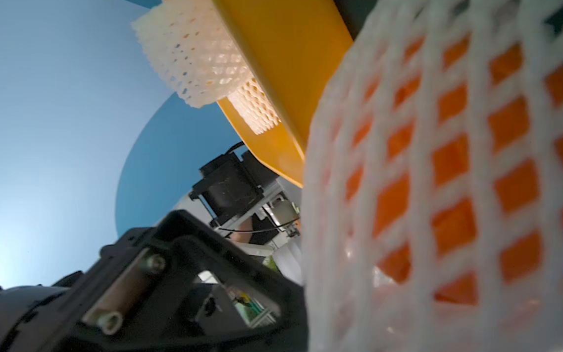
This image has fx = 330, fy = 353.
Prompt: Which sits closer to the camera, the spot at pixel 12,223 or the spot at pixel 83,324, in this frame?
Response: spot at pixel 83,324

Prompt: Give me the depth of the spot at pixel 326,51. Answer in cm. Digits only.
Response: 17.9

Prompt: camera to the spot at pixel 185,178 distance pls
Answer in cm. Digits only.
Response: 86.7

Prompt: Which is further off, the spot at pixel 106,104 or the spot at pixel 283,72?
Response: spot at pixel 106,104

